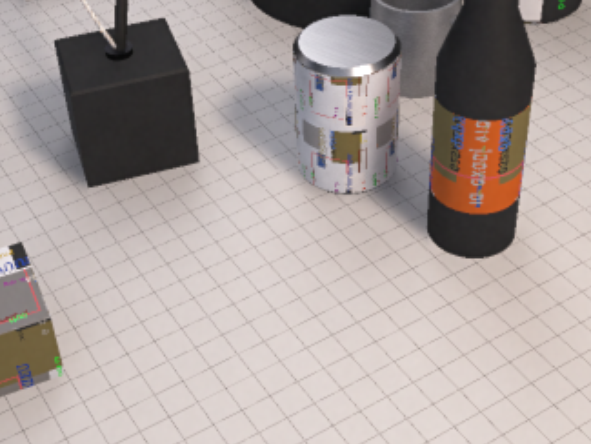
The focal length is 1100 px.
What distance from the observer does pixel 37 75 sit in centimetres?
92.0

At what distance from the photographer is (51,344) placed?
655 millimetres

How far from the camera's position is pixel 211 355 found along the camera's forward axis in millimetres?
684

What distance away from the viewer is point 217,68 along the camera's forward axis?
3.016 feet

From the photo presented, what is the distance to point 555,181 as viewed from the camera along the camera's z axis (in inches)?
31.39

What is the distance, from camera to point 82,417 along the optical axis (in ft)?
2.139

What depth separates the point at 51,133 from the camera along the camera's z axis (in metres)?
0.859

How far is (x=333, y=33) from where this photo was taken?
751 mm

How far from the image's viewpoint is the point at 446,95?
66.7 centimetres
